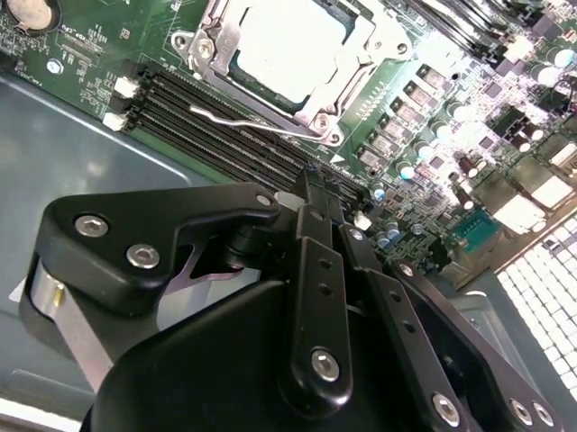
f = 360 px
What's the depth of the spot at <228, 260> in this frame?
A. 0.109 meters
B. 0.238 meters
A.
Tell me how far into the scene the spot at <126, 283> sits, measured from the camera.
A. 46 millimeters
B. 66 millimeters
B.
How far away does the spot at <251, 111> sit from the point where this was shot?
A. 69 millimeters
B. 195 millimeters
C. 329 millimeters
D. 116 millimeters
B.
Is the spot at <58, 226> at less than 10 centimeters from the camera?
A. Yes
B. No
A.
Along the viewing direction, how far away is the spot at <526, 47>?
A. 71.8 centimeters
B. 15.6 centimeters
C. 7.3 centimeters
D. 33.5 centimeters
B.
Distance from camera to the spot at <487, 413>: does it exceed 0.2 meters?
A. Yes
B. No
B.
